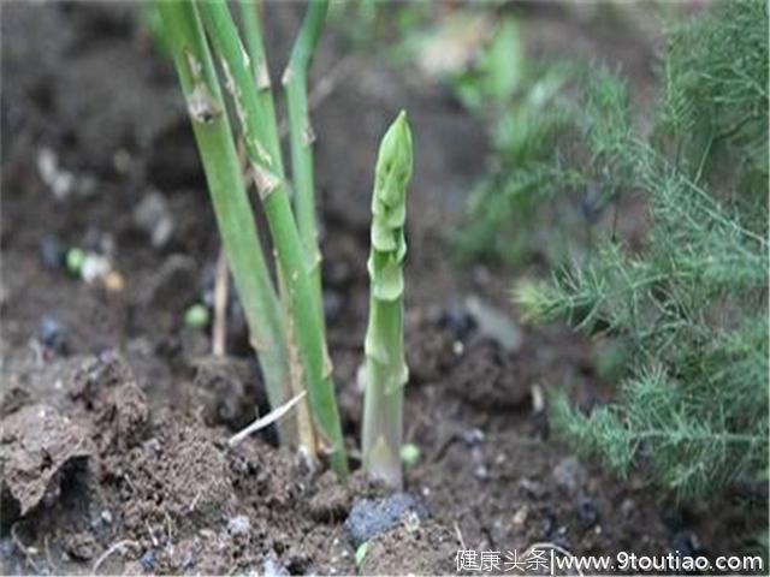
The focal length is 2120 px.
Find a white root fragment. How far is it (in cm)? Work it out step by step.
Location: (266, 420)
Edges: (227, 444), (306, 393)
Span in pixels = √((306 - 227)² + (444 - 393)²) = 94 px
Physical span ≈ 3.3 cm
Distance = focal length · physical span / span in pixels = 2120 · 3.3 / 94 = 74.4 cm
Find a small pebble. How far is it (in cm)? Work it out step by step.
Location: (380, 516)
Edges: (345, 528), (416, 501)
Span in pixels = √((416 - 345)² + (528 - 501)²) = 76 px
Physical span ≈ 2.6 cm
Distance = focal length · physical span / span in pixels = 2120 · 2.6 / 76 = 72.5 cm
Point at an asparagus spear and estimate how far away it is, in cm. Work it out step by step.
Location: (388, 309)
Edges: (380, 479), (402, 111)
Span in pixels = √((402 - 380)² + (479 - 111)²) = 369 px
Physical span ≈ 12.7 cm
Distance = focal length · physical span / span in pixels = 2120 · 12.7 / 369 = 73.0 cm
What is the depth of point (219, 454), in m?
0.729
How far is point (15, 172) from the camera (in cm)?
95.1
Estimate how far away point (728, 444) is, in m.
0.690
